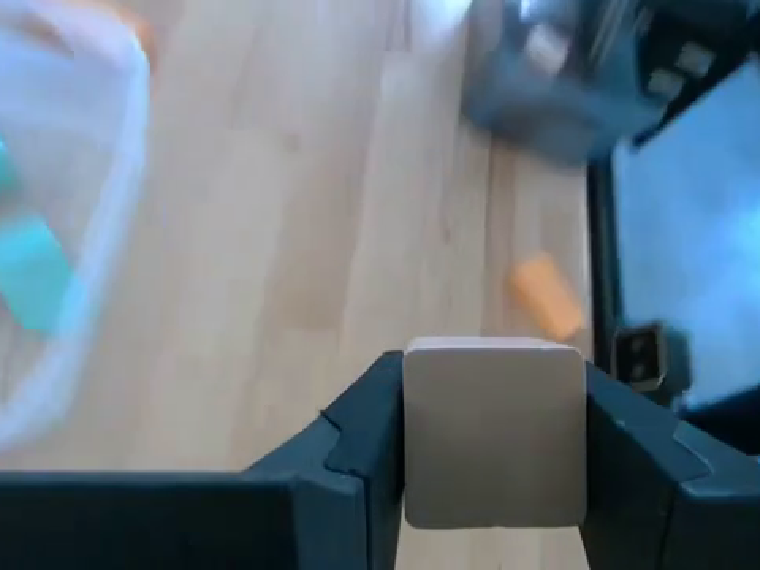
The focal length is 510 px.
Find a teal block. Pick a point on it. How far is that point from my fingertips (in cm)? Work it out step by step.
Where the fingertips would meet: at (481, 381), depth ≈ 11.0 cm
Teal block: at (19, 252), depth ≈ 24.4 cm
Forward = object depth − fingertip depth = 24.4 − 11.0 = 13.4 cm
Right of the fingertips ≈ -21.0 cm
Down from the fingertips ≈ -3.8 cm
Straight-line distance = √(forward² + right² + down²) = √(13.4² + (-21.0)² + (-3.8)²) = 25.2 cm
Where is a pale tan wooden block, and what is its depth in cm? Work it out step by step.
Position in the image: (494, 388)
Edges: (494, 339), (494, 524)
Apparent size = 524 − 339 = 185 px
Physical size ≈ 3.2 cm
Depth = focal length × physical size ÷ apparent size = 510 × 3.2 ÷ 185 = 8.8 cm
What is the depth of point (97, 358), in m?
0.260
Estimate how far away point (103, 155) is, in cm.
29.7
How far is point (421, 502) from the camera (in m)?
0.088
